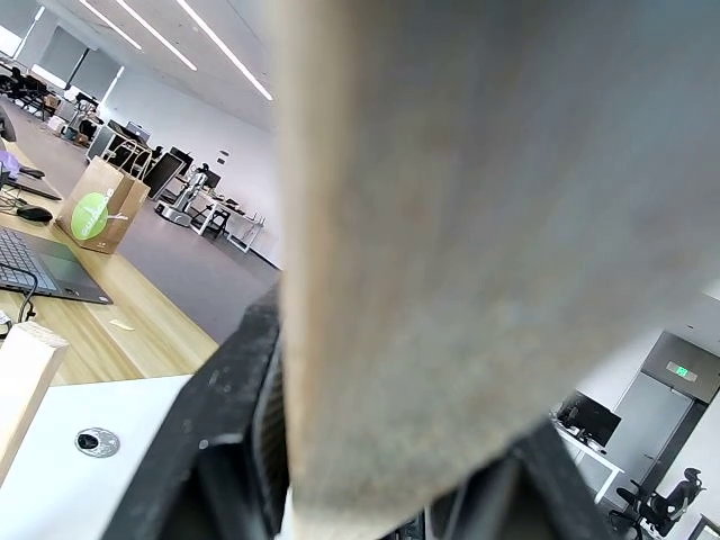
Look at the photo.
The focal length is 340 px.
is the round grommet at (98, 441) closer than 70 centimetres to the camera
=> Yes
Work out how far the spot at (419, 420) is from the camera's viewpoint.
=> 5.2 centimetres
How far is the spot at (383, 359) from me, looking through this camera?
=> 4.7 centimetres
Hey, which is nearer the camera, the spot at (75, 432) or the spot at (619, 75)?
=> The spot at (619, 75)
